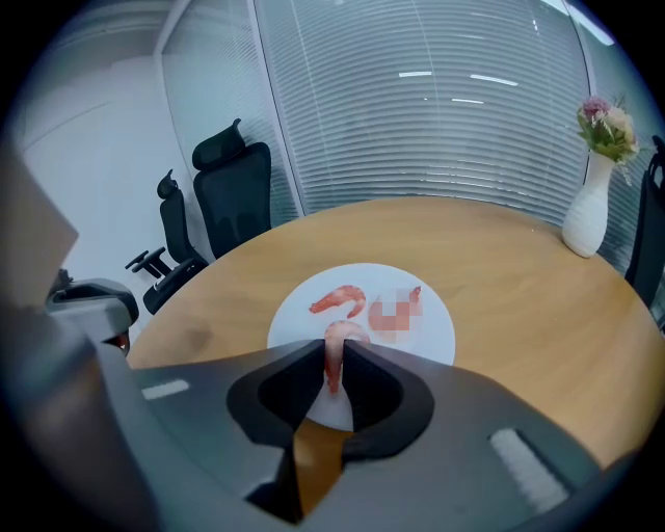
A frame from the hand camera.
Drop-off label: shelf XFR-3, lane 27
**Question:** How far do you reckon the black high-backed office chair at <234, 197> is from the spot at pixel <309, 130> in centimeters?
**Answer:** around 42.3 centimetres

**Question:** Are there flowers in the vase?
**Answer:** Yes, there are.

**Question:** Check if the spot at pixel <268, 246> is closer to camera than the black high-backed office chair at <234, 197>.
**Answer:** yes

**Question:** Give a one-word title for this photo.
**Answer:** Shrimp

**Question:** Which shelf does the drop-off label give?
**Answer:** The label gives shelf XFR-3.

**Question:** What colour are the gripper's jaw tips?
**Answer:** The gripper's jaw tips are black.

